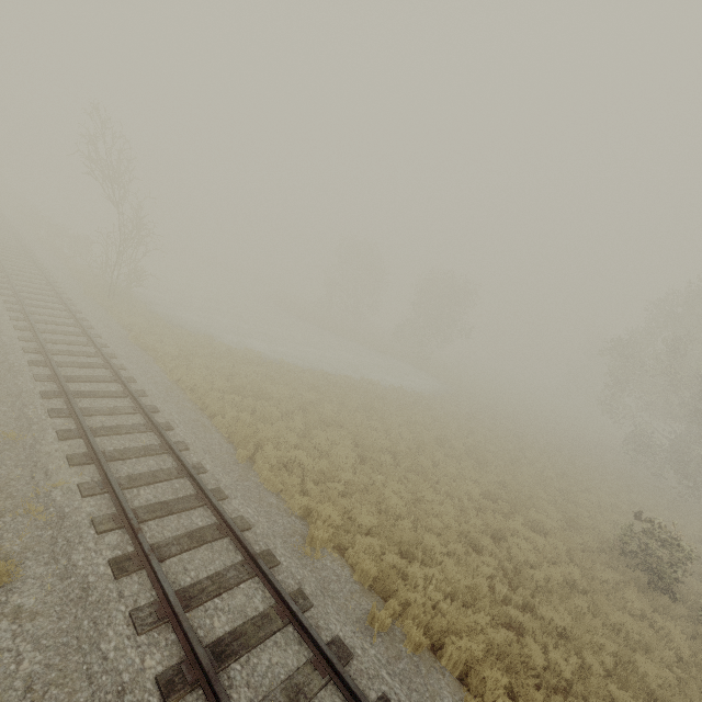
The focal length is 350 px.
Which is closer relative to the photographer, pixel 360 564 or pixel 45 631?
pixel 45 631

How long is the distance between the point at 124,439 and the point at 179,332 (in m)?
11.7

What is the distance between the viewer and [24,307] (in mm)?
13320

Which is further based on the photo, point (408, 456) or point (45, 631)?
point (408, 456)

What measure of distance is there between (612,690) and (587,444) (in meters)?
28.4

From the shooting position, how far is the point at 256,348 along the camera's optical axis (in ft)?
77.0

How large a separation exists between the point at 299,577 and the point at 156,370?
394 inches

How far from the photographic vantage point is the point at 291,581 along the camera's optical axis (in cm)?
648

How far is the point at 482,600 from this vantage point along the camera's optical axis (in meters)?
7.85

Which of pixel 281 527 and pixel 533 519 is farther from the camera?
pixel 533 519

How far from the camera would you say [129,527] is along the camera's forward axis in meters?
6.23

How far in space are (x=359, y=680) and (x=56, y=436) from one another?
307 inches

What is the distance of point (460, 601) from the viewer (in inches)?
320

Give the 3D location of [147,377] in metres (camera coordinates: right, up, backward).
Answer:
(-7.19, -0.95, -12.40)

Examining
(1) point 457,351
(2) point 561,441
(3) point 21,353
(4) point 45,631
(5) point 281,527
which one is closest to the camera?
(4) point 45,631

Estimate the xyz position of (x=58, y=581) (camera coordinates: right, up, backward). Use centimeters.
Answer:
(-434, -343, -521)

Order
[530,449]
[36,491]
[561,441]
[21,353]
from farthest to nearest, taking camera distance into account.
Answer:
[561,441] > [530,449] > [21,353] > [36,491]

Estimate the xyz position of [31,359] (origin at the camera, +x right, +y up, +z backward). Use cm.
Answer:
(-955, -25, -1048)

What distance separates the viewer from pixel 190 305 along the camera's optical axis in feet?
93.6

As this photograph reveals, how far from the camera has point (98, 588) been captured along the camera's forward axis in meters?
5.19

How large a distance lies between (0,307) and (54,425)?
8622 millimetres
